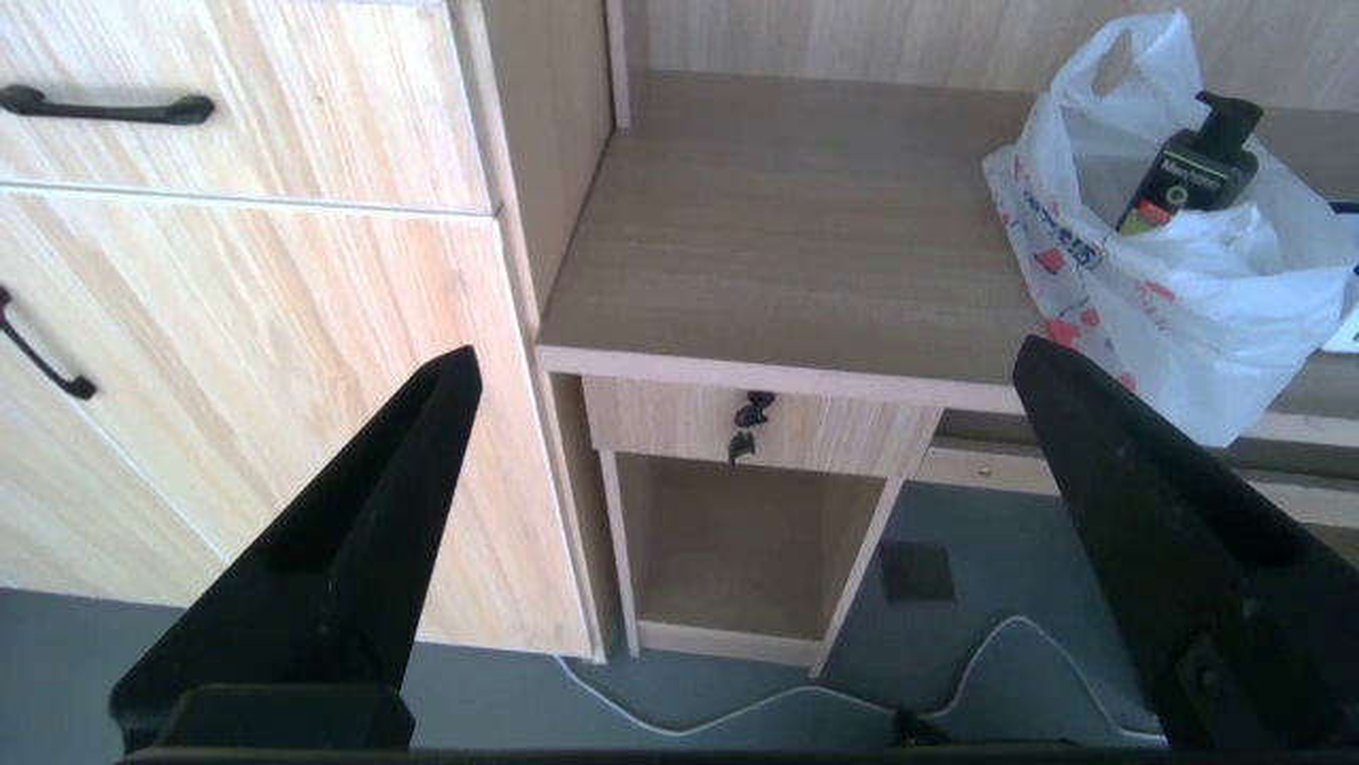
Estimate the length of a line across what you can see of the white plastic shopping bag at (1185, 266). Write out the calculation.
True size ≈ 29.3 cm
Endpoints: (1048, 90), (1282, 390)
Size in the image = √((1282 − 1048)² + (390 − 90)²) = 380 px
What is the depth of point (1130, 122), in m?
0.64
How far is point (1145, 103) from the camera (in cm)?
62.3
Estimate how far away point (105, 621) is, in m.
1.15
